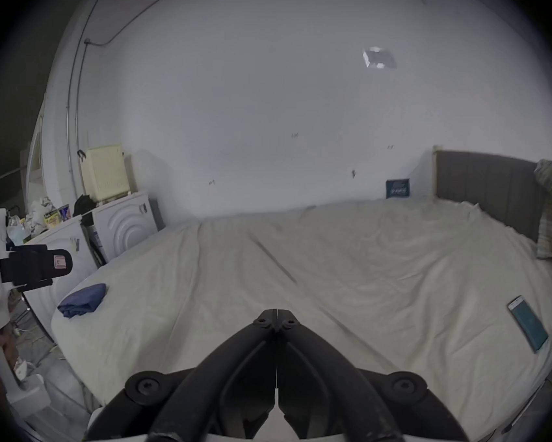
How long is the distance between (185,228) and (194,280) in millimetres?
714

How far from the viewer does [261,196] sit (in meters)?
1.264

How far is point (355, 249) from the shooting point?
1.788 feet

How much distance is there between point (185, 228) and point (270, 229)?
2.157ft

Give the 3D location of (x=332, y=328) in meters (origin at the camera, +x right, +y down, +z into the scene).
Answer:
(0.109, 0.203, 0.302)

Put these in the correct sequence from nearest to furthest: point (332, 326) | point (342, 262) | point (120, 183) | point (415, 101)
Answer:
1. point (332, 326)
2. point (342, 262)
3. point (415, 101)
4. point (120, 183)

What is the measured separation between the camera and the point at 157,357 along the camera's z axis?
10.29 inches

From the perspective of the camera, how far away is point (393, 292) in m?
0.341

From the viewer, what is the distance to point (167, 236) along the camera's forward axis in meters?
1.056

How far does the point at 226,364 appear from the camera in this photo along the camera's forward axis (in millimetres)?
49

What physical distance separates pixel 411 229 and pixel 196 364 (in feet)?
2.520

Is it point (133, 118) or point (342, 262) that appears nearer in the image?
point (342, 262)

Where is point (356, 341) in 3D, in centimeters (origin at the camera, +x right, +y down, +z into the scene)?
(14.4, 21.2, 26.1)

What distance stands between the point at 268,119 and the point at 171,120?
31.83 inches

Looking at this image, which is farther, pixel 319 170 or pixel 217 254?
pixel 319 170

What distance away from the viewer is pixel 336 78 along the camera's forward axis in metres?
0.911

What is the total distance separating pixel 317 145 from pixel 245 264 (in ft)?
2.858

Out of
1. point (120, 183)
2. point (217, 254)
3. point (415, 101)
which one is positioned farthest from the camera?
point (120, 183)

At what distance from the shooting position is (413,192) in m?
1.035

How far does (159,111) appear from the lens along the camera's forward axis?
1.190 metres

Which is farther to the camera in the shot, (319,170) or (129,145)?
(129,145)

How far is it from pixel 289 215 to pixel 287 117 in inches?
25.12

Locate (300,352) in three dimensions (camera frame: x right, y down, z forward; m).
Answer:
(0.009, 0.050, 0.059)
